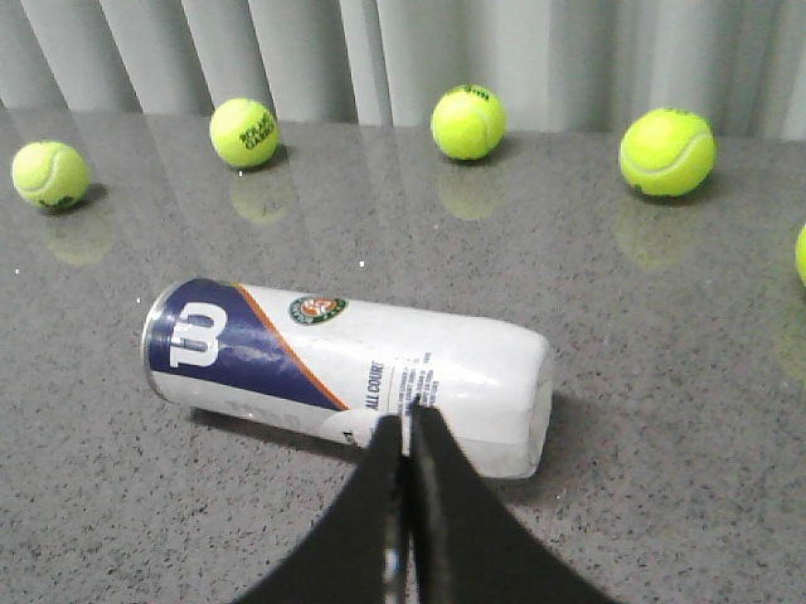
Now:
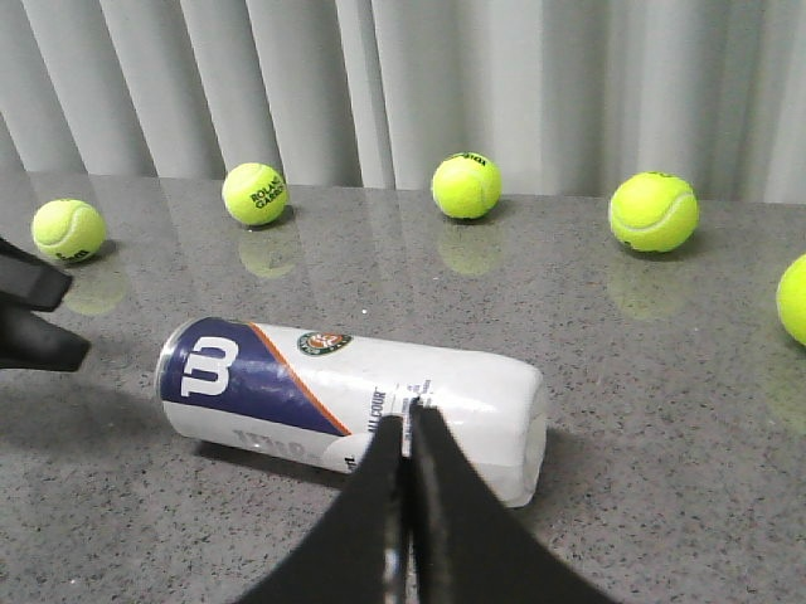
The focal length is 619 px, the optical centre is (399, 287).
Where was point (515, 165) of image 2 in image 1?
[520, 99]
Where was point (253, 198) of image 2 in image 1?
[242, 138]
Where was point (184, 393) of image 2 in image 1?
[173, 363]
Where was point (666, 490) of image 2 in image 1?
[675, 457]
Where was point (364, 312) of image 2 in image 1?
[362, 265]
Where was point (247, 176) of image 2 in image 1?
[235, 114]
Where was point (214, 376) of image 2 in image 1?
[203, 346]
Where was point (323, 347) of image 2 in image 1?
[316, 315]
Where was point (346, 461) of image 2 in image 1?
[345, 434]
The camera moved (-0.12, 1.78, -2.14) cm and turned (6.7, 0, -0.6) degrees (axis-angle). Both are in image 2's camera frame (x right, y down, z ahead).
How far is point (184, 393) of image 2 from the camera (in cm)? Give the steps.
In image 1: (173, 363)
Lens distortion: small
With the camera's turn undone = (173, 363) rotated by (-6.7, 0, 0.6) degrees = (167, 435)
Parallax in y = 435 - 393 = 42 px
Pixels from centre = 435 - 287 = 148 px
Depth = (focal length × move down - pixels from centre × move ahead) / parallax = (619 × 1.78 - 148 × (-2.14)) / 42 = (1101.82 - (-316.72)) / 42 = 1418.54 / 42 = 33.8 cm
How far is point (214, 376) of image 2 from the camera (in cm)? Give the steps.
In image 1: (203, 346)
Lens distortion: small
With the camera's turn undone = (203, 346) rotated by (-6.7, 0, 0.6) degrees = (198, 418)
Parallax in y = 418 - 376 = 42 px
Pixels from centre = 418 - 287 = 131 px
Depth = (focal length × move down - pixels from centre × move ahead) / parallax = (619 × 1.78 - 131 × (-2.14)) / 42 = (1101.82 - (-280.34)) / 42 = 1382.16 / 42 = 32.9 cm
